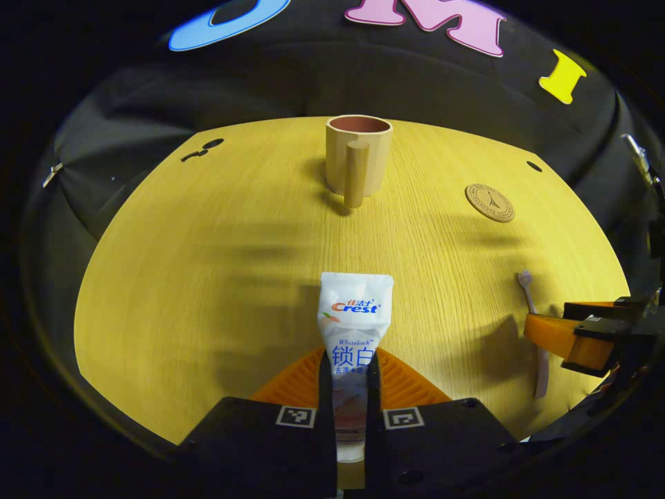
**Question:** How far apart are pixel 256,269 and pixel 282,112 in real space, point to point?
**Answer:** 18.9 inches

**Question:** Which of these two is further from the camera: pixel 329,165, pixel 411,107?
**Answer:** pixel 411,107

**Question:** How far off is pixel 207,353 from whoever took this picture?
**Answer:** 6.5 inches

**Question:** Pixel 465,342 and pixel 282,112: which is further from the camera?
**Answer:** pixel 282,112

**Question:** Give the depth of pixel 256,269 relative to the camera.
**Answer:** 8.7 inches

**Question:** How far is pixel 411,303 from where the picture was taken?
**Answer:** 7.7 inches

